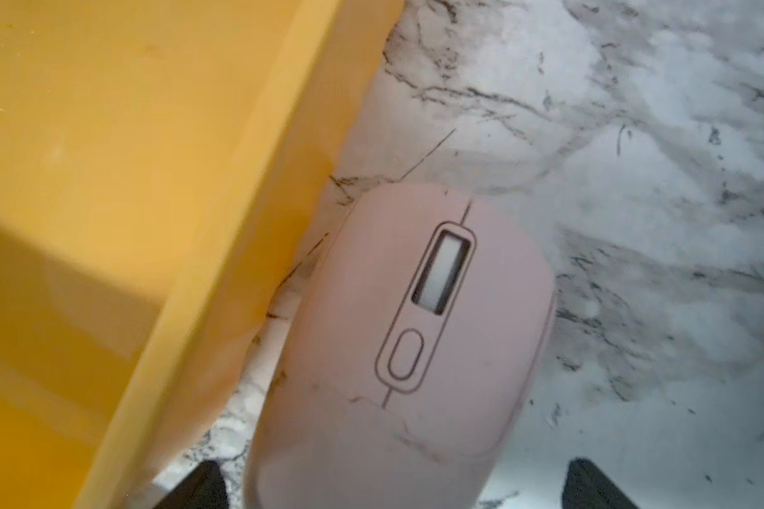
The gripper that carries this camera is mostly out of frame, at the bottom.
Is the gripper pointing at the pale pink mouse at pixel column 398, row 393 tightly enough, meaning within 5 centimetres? Yep
